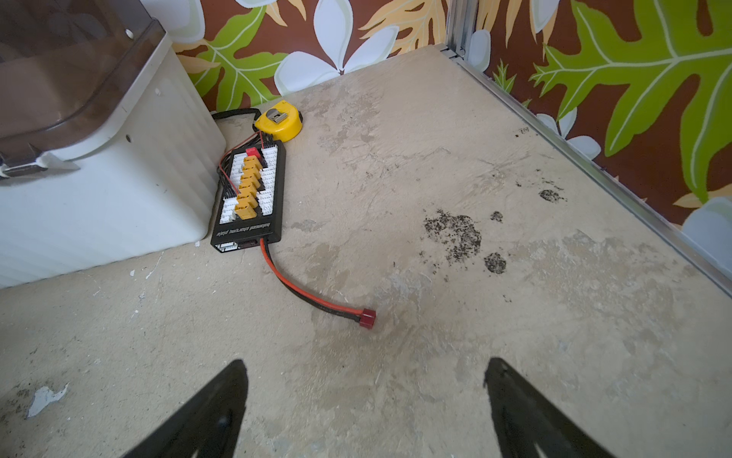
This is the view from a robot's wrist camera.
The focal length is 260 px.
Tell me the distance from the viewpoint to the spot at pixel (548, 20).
32.8 cm
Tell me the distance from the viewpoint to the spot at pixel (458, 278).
22.8 cm
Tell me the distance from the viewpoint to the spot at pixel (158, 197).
22.3 cm
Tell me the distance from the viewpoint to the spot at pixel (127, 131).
19.5 cm
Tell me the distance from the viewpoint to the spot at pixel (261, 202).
28.2 cm
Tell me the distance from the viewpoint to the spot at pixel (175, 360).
22.3 cm
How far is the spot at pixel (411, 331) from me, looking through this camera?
21.0 cm
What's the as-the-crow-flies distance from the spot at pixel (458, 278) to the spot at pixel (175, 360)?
25.6 cm
